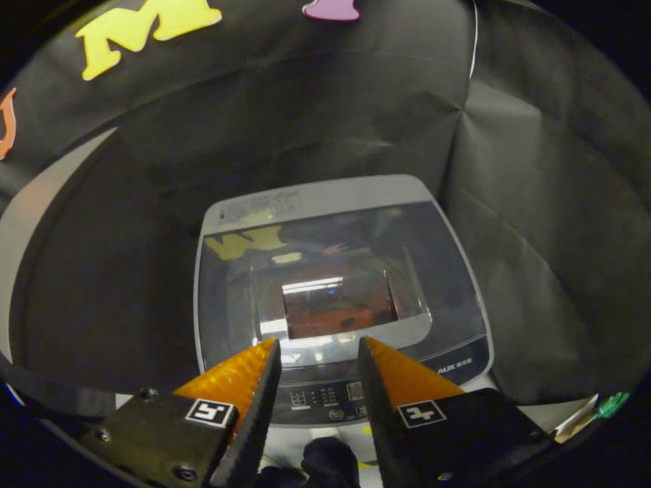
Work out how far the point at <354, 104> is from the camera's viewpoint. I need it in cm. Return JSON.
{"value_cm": 33.5}
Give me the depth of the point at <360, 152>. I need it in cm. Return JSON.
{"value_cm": 42.7}
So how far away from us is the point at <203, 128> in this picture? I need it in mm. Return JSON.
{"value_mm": 297}
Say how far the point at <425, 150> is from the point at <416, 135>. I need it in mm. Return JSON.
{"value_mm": 44}
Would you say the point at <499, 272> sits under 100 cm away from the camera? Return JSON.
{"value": true}
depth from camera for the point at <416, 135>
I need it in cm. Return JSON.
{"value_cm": 40.2}
